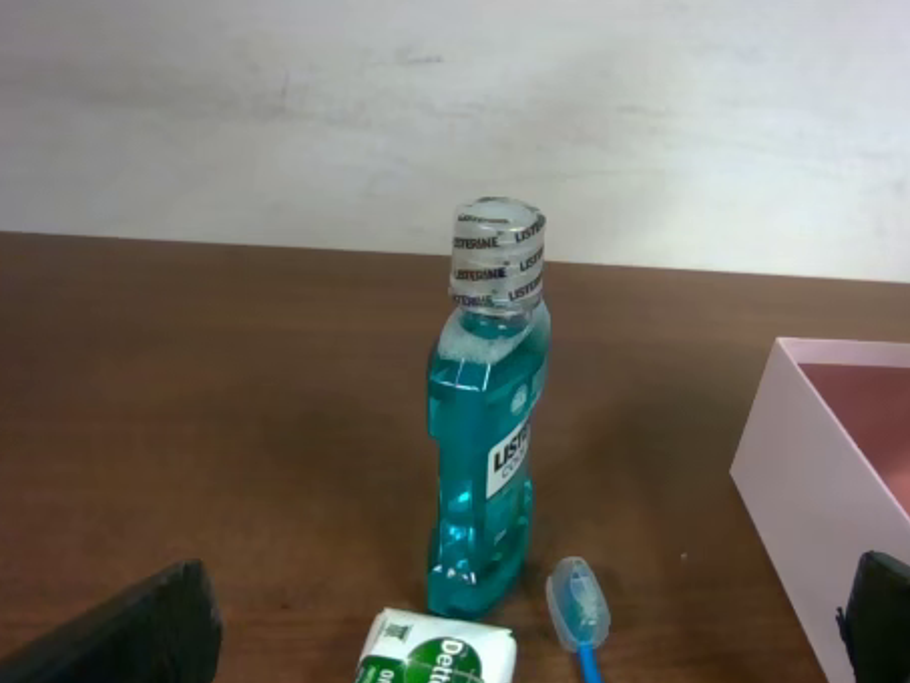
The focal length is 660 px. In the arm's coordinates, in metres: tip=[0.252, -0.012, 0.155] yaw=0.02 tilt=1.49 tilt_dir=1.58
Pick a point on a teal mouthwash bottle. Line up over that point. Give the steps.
Teal mouthwash bottle: at (493, 340)
Spot straight below the gripper: below the picture
Error right in the picture ≈ -0.011 m
Error up in the picture ≈ 0.131 m
Picture right, in the arm's axes = (cos(yaw), sin(yaw)) = (cos(0.02), sin(0.02)) = (1.000, 0.020)
Picture up, in the arm's axes = (-sin(yaw), cos(yaw)) = (-0.020, 1.000)
Move = error right × picture right + error up × picture up = -0.011 × (1.000, 0.020) + 0.131 × (-0.020, 1.000) = (-0.014, 0.131) m
Goal = tip + move = (0.252, -0.012) + (-0.014, 0.131) = (0.238, 0.119) m
Distance to move = √((-0.014)² + 0.131²) = 0.132 m
Lined up to begin with (within 0.02 m)? 0.132 ≥ 0.02, so no
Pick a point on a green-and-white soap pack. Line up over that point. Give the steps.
Green-and-white soap pack: at (436, 663)
Spot straight below the gripper: below the picture
Error right in the picture ≈ -0.021 m
Error up in the picture ≈ 0.078 m
Picture right, in the arm's axes = (cos(yaw), sin(yaw)) = (cos(0.02), sin(0.02)) = (1.000, 0.020)
Picture up, in the arm's axes = (-sin(yaw), cos(yaw)) = (-0.020, 1.000)
Move = error right × picture right + error up × picture up = -0.021 × (1.000, 0.020) + 0.078 × (-0.020, 1.000) = (-0.023, 0.078) m
Goal = tip + move = (0.252, -0.012) + (-0.023, 0.078) = (0.229, 0.066) m
Distance to move = √((-0.023)² + 0.078²) = 0.081 m
Lined up to begin with (within 0.02 m)? 0.081 ≥ 0.02, so no
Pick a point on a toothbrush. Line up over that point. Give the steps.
Toothbrush: at (573, 597)
Spot straight below the gripper: below the picture
Error right in the picture ≈ 0.030 m
Error up in the picture ≈ 0.120 m
Picture right, in the arm's axes = (cos(yaw), sin(yaw)) = (cos(0.02), sin(0.02)) = (1.000, 0.020)
Picture up, in the arm's axes = (-sin(yaw), cos(yaw)) = (-0.020, 1.000)
Move = error right × picture right + error up × picture up = 0.030 × (1.000, 0.020) + 0.120 × (-0.020, 1.000) = (0.028, 0.121) m
Goal = tip + move = (0.252, -0.012) + (0.028, 0.121) = (0.280, 0.109) m
Distance to move = √(0.028² + 0.121²) = 0.124 m
Lined up to begin with (within 0.02 m)? 0.124 ≥ 0.02, so no
